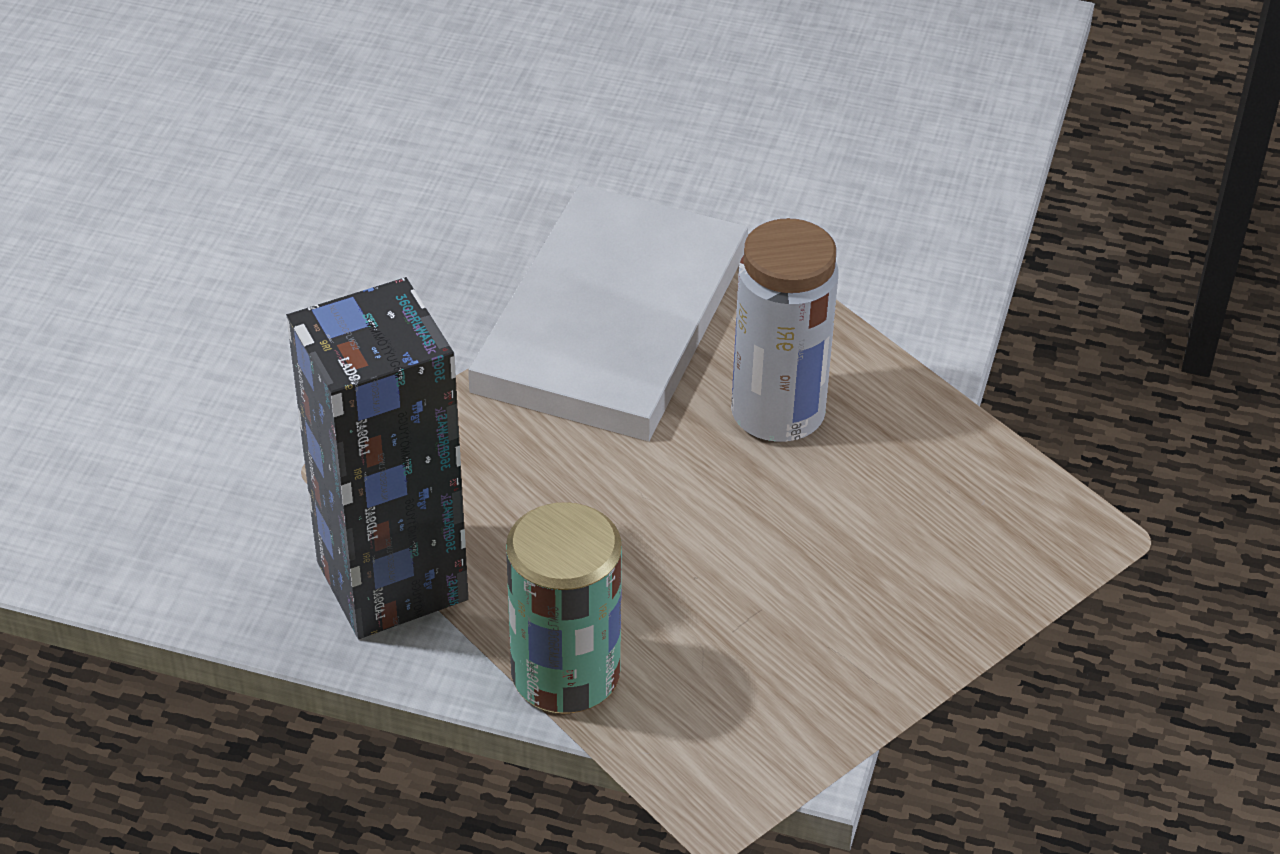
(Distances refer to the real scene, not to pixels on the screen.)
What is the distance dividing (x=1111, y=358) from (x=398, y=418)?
1.79 m

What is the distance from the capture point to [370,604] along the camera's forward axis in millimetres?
1472

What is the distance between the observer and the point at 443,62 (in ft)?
6.22

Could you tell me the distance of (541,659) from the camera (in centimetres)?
141.6

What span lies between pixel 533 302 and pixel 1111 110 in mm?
1863

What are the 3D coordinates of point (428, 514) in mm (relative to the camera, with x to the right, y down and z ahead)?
(-125, 52, 1442)

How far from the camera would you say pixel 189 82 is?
187.4cm

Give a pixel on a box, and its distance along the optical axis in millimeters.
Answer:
(381, 454), 1388 millimeters

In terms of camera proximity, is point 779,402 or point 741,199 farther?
point 741,199

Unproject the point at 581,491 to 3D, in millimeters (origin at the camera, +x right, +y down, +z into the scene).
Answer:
(-38, 42, 1579)

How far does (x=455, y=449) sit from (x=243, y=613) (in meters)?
0.19

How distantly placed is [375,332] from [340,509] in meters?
0.11

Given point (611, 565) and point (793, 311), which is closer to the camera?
point (611, 565)

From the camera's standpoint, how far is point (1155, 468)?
2877 mm

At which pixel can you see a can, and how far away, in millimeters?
[564,606], 1377 millimeters

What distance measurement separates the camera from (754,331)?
1.54 metres

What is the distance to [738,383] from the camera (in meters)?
1.59

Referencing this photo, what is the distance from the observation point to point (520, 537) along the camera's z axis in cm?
138.8

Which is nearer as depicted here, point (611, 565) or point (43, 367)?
point (611, 565)
